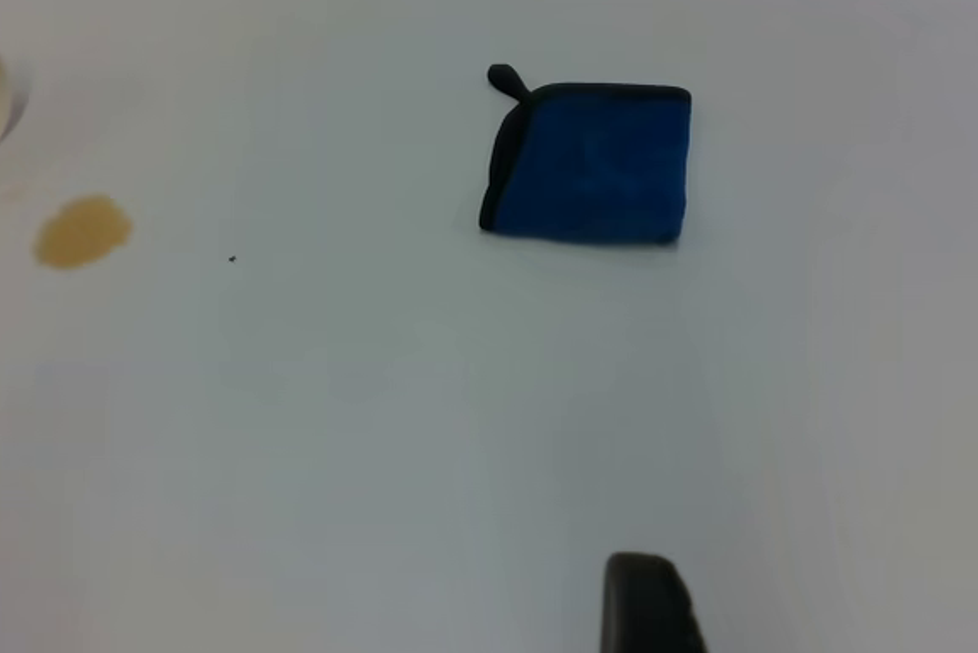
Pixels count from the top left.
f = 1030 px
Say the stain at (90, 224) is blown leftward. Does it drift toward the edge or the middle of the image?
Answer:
the edge
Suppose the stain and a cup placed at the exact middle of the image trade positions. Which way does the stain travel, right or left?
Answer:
right
